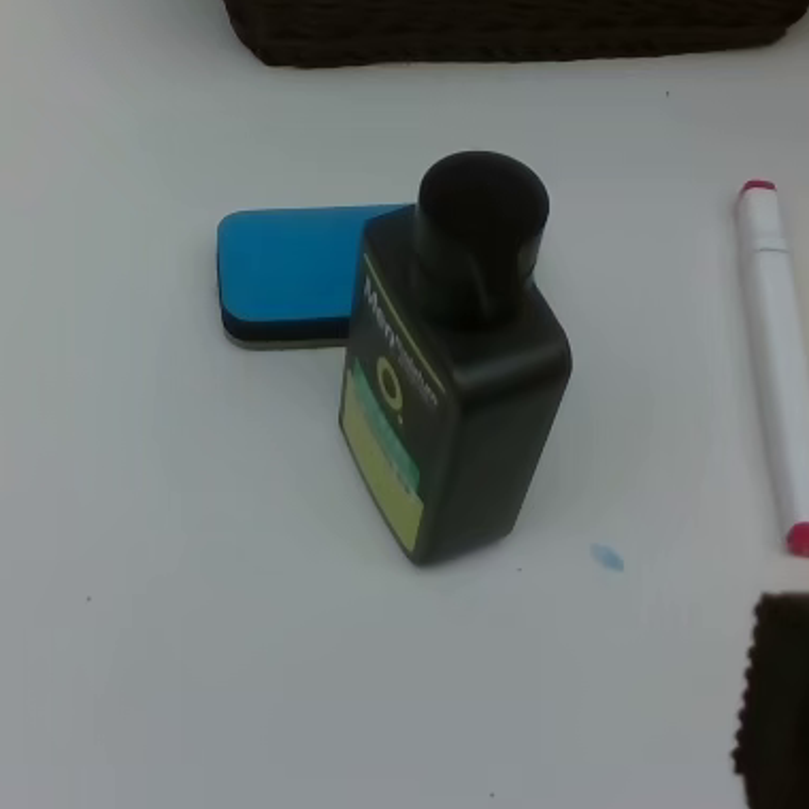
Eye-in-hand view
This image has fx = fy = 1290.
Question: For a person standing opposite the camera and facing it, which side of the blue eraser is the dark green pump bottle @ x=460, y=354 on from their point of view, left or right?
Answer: left

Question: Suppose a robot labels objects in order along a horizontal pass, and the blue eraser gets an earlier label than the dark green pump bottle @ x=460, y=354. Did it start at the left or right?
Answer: left

